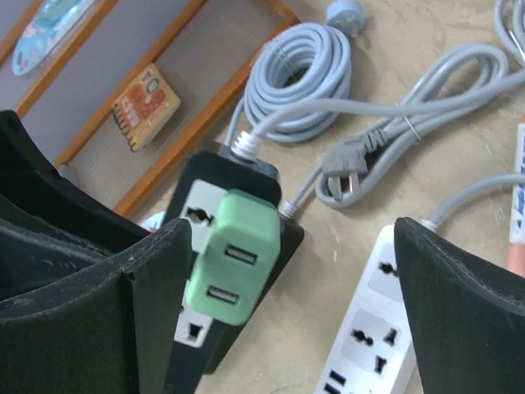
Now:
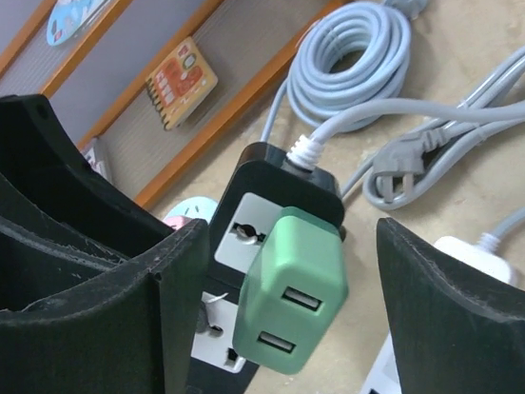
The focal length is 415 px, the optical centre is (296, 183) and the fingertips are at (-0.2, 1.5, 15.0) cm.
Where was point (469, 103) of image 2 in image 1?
[403, 106]
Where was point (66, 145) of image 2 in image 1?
[35, 154]
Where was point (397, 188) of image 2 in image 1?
[345, 187]
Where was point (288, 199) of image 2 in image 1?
[232, 183]
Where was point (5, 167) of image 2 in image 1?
out of view
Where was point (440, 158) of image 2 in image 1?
[382, 157]
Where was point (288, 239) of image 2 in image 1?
[228, 208]
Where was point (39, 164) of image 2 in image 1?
[12, 173]
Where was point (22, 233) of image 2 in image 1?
out of view
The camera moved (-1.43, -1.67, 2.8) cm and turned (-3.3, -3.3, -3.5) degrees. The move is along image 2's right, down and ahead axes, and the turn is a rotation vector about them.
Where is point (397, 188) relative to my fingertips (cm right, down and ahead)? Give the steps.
Same point in image 1: (345, 187)
Lens distortion: small
Without the rotation = (345, 187) rotated by (3.3, 3.3, 3.5) degrees = (370, 167)
Disparity in x = 370 − 397 = -27 px
Pixels from centre = 370 − 296 = 74 px
Depth = (focal length × move right − pixels from centre × move ahead) ÷ disparity = (415 × (-1.43) − 74 × 2.8) ÷ (-27) = (-593.45 − 207.2) ÷ (-27) = -800.65 ÷ (-27) = 29.7 cm
Right of the camera = (x − centre x) × depth ÷ focal length = (397 − 296) × 29.7 ÷ 415 = 7.2 cm
Down from the camera = (y − centre y) × depth ÷ focal length = (188 − 183) × 29.7 ÷ 415 = 0.4 cm
Offset = (right, down, depth) − fingertips = (7.2, 0.4, 29.7) − (-0.2, 1.5, 15.0) = (7.4, -1.1, 14.7) cm
Is that point where the fingertips would close? no
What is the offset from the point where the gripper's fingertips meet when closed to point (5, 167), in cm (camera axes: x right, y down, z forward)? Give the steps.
Same point in image 1: out of view, so can't triangulate
Estimated depth ≈ 17.8 cm
Right of the camera ≈ -12.7 cm
Down from the camera ≈ -0.7 cm
Offset = (right, down, depth) − fingertips = (-12.7, -0.7, 17.8) − (-0.2, 1.5, 15.0) = (-12.5, -2.2, 2.8) cm
Is that point where the fingertips would close? no
